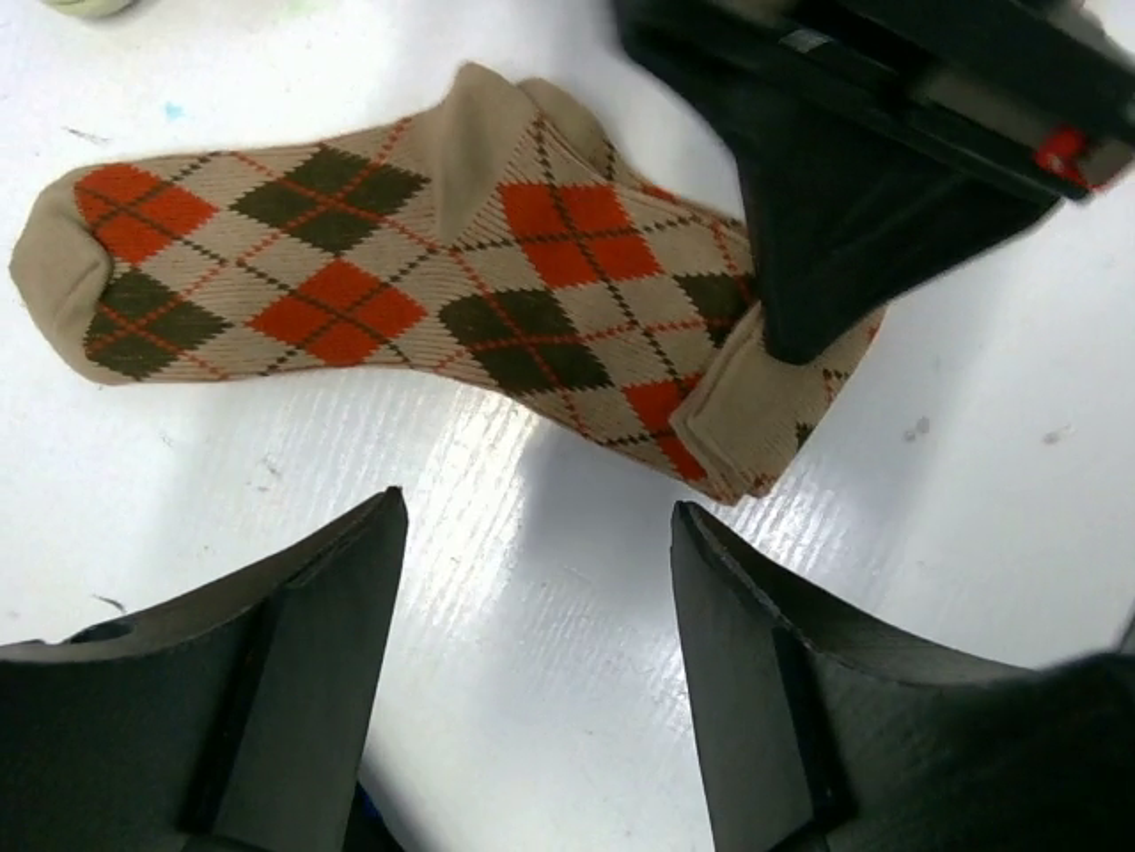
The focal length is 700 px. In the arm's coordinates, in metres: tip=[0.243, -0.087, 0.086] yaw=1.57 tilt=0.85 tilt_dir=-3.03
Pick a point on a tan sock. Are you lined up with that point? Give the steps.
Tan sock: pixel (463, 240)
Where the gripper would land if lowered vertically: (578, 475)
Error right in the picture ≈ -0.034 m
Error up in the picture ≈ 0.074 m
Picture right, in the arm's axes = (cos(yaw), sin(yaw)) = (cos(1.57), sin(1.57)) = (0.001, 1.000)
Picture up, in the arm's axes = (-sin(yaw), cos(yaw)) = (-1.000, 0.001)
Move = error right × picture right + error up × picture up = -0.034 × (0.001, 1.000) + 0.074 × (-1.000, 0.001) = (-0.074, -0.034) m
Goal = tip + move = (0.243, -0.087) + (-0.074, -0.034) = (0.169, -0.121) m
Length of the move = √((-0.074)² + (-0.034)²) = 0.081 m
Lined up (within 0.02 m)? 0.081 ≥ 0.02, so no
